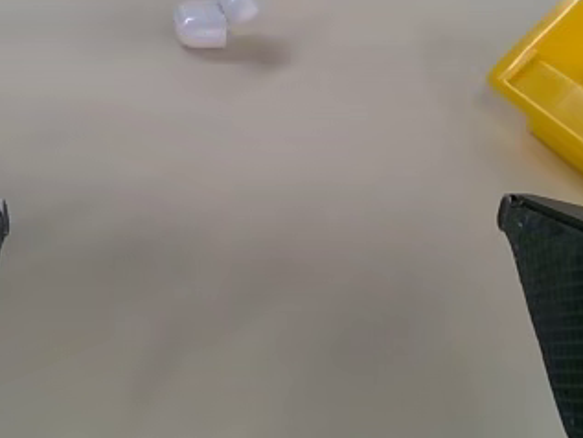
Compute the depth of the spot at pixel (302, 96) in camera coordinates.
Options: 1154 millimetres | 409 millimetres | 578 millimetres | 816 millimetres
409 millimetres
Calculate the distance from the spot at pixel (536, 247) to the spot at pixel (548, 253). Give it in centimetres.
0.4 centimetres
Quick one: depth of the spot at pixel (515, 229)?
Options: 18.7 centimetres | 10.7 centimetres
10.7 centimetres
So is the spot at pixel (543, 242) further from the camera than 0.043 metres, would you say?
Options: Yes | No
Yes
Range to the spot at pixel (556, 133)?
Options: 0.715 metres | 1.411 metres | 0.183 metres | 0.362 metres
0.362 metres
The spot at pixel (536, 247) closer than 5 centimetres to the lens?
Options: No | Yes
No
